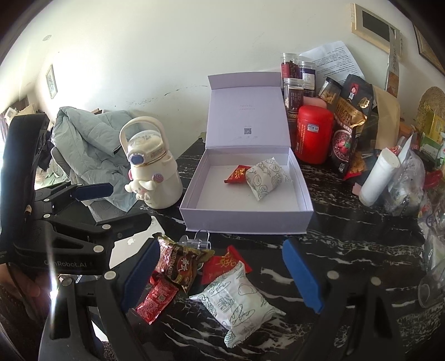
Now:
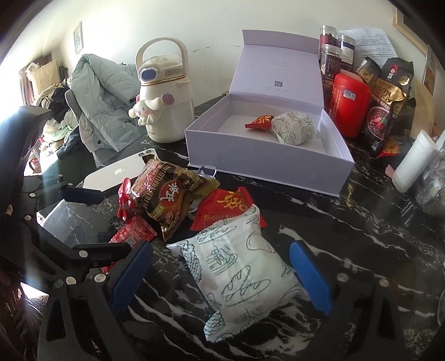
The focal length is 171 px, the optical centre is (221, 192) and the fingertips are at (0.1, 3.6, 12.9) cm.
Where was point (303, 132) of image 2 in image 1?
[273, 181]
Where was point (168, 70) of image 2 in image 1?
[153, 152]
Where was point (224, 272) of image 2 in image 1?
[228, 310]
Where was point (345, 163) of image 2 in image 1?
[308, 213]
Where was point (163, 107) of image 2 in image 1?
[156, 186]
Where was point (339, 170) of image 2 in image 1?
[304, 218]
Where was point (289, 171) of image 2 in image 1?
[264, 225]
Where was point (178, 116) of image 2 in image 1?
[168, 184]
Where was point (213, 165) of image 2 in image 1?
[205, 229]
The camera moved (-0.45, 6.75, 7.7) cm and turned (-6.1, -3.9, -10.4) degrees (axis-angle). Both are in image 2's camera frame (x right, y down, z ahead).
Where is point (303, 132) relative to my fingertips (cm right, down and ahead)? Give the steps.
Match in image 1: (273, 181)
Lens distortion: too large to triangulate
Depth by eye: about 26.2 cm
Right of the camera: about 14.5 cm
Down from the camera: about -10.5 cm
From the fingertips = (right, down, depth) - fingertips = (14.5, -10.5, 26.2) - (0.1, 3.6, 12.9) = (14.4, -14.1, 13.3) cm
Between the fingers? no
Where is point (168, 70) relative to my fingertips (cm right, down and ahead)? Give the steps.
Match in image 1: (153, 152)
Lens distortion: too large to triangulate
Depth by eye: about 20.6 cm
Right of the camera: about -8.1 cm
Down from the camera: about -18.8 cm
From the fingertips = (right, down, depth) - fingertips = (-8.1, -18.8, 20.6) - (0.1, 3.6, 12.9) = (-8.2, -22.4, 7.7) cm
Between the fingers? no
